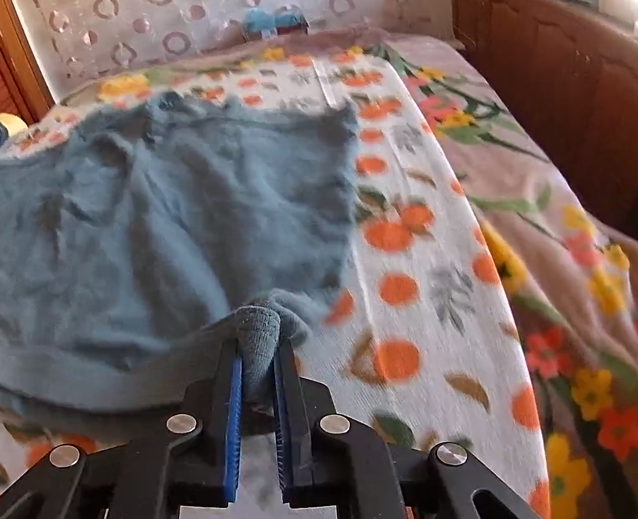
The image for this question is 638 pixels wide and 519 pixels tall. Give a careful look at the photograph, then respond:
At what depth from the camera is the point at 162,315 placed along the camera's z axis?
169mm

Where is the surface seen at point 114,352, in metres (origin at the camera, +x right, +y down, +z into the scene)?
(-0.094, 0.044, 0.156)

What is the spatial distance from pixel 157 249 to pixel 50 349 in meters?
0.081

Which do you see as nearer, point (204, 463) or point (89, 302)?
point (204, 463)

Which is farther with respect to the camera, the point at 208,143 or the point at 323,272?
the point at 208,143

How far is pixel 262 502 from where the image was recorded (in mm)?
122

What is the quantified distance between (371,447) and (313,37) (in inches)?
57.35

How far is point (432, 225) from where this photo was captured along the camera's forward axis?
20.2cm

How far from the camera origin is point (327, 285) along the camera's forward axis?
0.178 metres

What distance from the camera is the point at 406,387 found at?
14.6 cm

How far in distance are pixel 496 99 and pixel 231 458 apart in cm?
109.0

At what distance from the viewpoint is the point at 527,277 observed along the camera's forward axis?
494 mm

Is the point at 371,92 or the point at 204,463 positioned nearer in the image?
the point at 204,463

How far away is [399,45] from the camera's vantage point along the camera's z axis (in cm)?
118.2

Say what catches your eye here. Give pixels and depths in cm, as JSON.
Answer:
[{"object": "pants", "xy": [148, 254], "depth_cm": 19.4}]

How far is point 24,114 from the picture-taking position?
1064 millimetres

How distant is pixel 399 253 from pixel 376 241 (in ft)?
0.046

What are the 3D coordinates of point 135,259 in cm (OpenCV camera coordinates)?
(-10.1, 0.0, 19.5)
